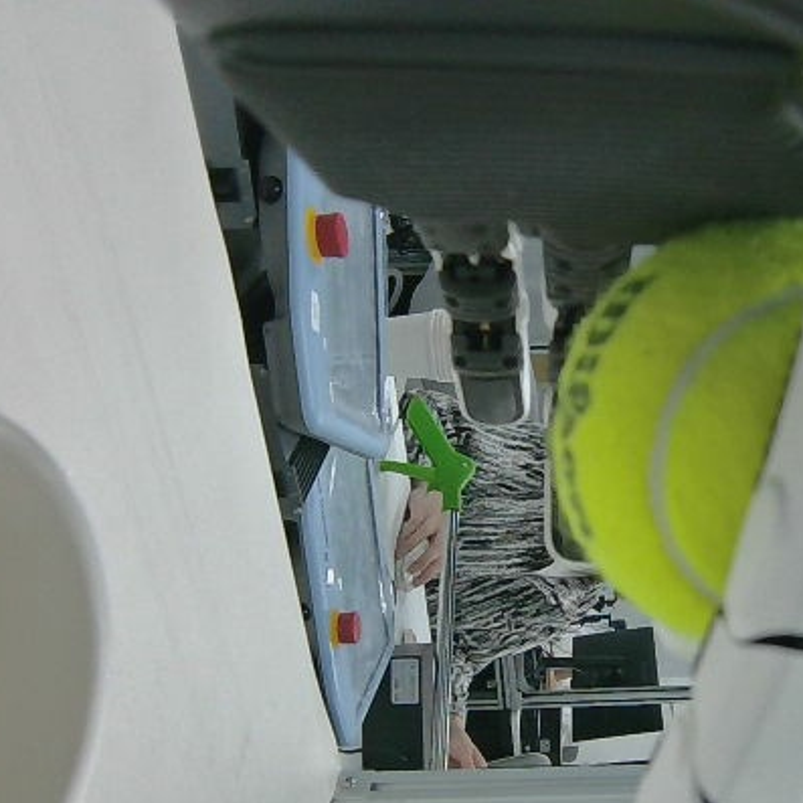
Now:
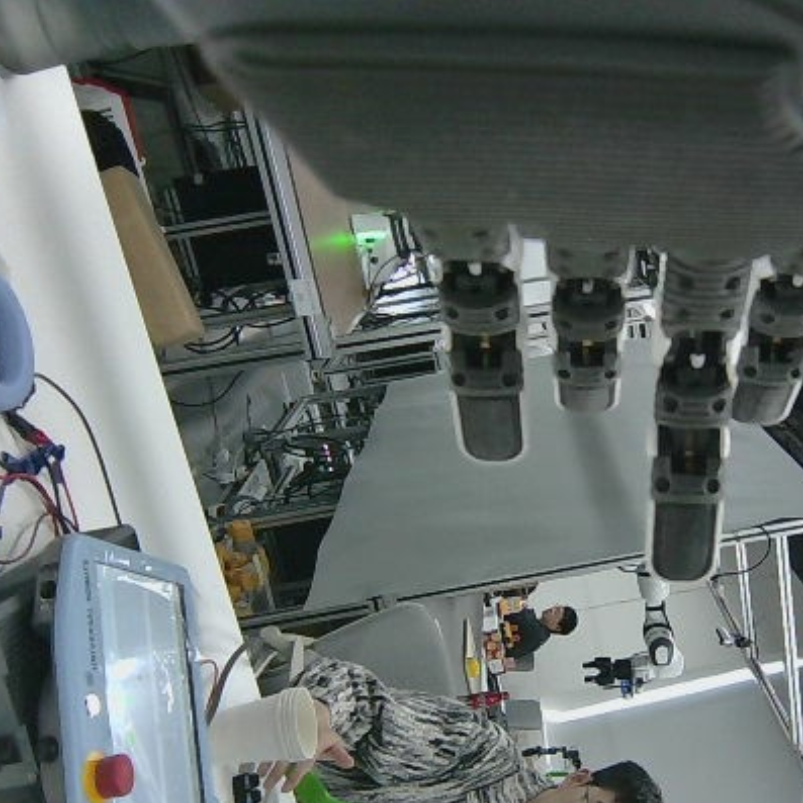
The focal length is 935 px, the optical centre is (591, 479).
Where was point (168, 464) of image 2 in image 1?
hidden
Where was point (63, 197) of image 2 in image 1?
out of view
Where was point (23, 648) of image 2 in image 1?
hidden
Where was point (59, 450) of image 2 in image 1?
out of view
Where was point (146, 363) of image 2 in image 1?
out of view
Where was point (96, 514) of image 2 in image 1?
hidden
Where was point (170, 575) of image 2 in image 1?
hidden
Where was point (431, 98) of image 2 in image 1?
on the gripper
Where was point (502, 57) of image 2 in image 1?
on the gripper
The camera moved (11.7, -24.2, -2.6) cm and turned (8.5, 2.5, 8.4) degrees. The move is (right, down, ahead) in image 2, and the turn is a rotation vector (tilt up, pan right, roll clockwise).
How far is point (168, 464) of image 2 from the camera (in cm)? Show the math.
Match in image 1: hidden, so can't triangulate
Estimated depth ≈ 110.7 cm
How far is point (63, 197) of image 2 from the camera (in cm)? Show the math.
Match in image 1: out of view, so can't triangulate
Estimated depth ≈ 94.9 cm
